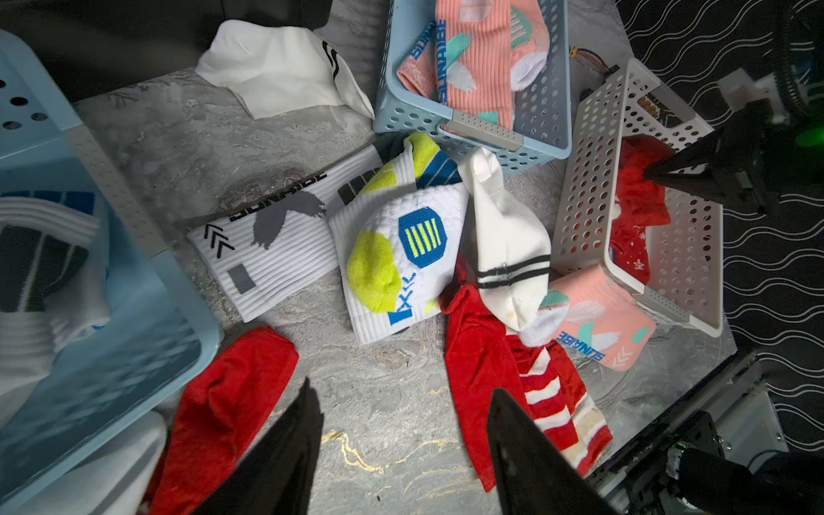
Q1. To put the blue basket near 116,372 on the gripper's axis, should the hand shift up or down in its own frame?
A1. Down.

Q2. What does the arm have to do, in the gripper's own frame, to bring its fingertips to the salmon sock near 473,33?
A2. 7.5 centimeters right / 13.9 centimeters up / 32.0 centimeters forward.

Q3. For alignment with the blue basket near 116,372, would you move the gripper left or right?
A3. Left.

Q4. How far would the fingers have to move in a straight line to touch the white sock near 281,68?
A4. 31.0 centimeters.

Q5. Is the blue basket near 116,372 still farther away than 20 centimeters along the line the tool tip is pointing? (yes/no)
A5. No.

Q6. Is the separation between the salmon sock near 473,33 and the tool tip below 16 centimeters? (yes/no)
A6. No.

